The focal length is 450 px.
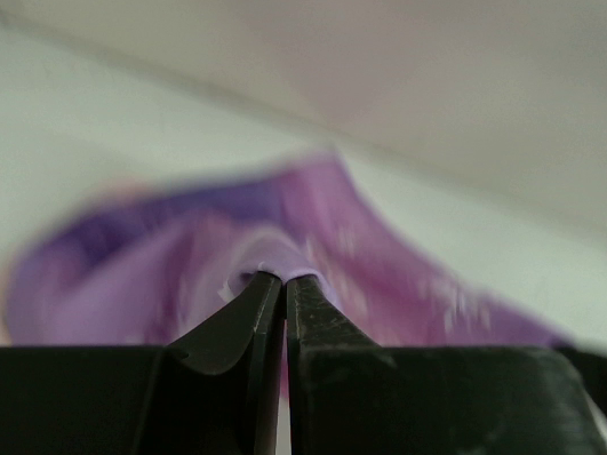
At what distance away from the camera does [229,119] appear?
518 millimetres

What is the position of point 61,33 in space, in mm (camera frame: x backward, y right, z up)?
(-493, -272, 217)

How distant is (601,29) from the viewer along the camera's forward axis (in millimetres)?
408

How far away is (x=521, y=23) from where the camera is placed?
1.362ft

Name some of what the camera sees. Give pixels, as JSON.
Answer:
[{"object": "cloth", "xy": [220, 272]}]

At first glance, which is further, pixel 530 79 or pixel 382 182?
pixel 382 182

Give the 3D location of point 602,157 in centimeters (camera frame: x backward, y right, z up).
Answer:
(-56.9, 38.5, 9.0)

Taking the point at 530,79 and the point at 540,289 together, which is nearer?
the point at 530,79

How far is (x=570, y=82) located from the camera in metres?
0.47

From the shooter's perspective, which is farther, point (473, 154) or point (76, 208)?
point (473, 154)

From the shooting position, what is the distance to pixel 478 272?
54.9 cm

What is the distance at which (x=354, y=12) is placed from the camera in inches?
16.97

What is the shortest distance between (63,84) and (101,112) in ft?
0.17

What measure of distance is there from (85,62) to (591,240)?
2.314ft

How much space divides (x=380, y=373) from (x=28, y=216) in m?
0.45

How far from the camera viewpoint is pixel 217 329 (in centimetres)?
8.8

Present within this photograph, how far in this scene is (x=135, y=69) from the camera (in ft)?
1.66

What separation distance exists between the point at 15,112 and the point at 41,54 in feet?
0.26
